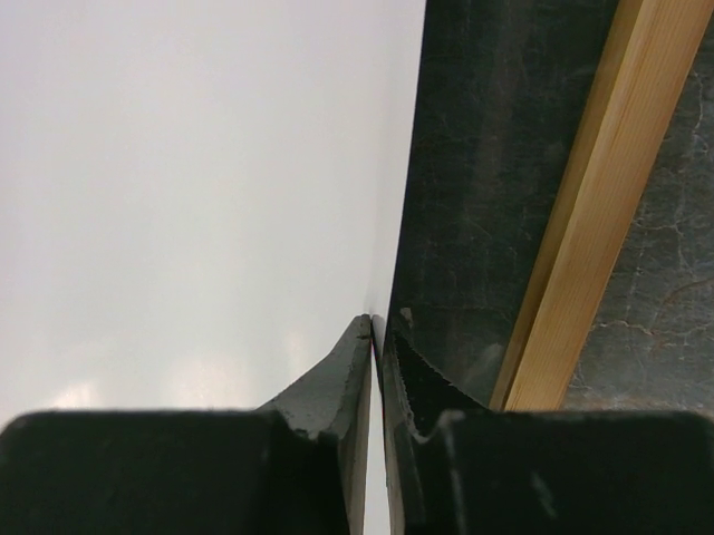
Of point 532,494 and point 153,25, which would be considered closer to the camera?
point 532,494

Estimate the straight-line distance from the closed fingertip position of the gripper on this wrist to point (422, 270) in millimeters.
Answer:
32

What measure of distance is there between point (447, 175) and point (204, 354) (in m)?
0.138

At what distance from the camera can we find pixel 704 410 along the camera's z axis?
0.146 metres

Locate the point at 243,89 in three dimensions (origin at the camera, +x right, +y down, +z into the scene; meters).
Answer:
(-0.041, -0.064, 0.176)

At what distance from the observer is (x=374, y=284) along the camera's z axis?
178mm

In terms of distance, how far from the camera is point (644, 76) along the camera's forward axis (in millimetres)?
112

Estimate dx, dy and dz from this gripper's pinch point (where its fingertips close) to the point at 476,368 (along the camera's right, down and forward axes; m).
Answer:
(0.038, 0.019, 0.023)

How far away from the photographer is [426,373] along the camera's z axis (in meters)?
0.094

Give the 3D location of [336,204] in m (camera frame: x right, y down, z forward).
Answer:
(-0.007, -0.023, 0.175)

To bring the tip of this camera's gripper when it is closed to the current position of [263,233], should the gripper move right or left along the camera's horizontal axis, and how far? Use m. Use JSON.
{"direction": "left", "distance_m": 0.042}

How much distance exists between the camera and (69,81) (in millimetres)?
206

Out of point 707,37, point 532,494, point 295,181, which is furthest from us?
point 295,181

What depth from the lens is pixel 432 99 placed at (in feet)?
0.500

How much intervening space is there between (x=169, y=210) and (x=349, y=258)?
0.084m

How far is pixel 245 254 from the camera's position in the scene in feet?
0.646

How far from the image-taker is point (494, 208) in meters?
0.154

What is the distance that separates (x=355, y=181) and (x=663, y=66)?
96 mm

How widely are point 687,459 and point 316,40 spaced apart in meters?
0.161

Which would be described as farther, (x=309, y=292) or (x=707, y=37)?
(x=309, y=292)

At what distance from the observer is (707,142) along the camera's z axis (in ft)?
0.414

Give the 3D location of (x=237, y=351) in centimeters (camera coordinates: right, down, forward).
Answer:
(-5.3, 3.7, 21.4)

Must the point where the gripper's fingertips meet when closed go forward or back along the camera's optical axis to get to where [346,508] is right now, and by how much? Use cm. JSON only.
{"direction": "back", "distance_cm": 8.8}

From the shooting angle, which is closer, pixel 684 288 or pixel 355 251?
pixel 684 288

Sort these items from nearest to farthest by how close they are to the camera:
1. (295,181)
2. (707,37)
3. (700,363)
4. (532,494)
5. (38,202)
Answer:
(532,494) < (707,37) < (700,363) < (295,181) < (38,202)

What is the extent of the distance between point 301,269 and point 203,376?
0.080 metres

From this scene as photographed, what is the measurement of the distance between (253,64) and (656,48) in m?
0.126
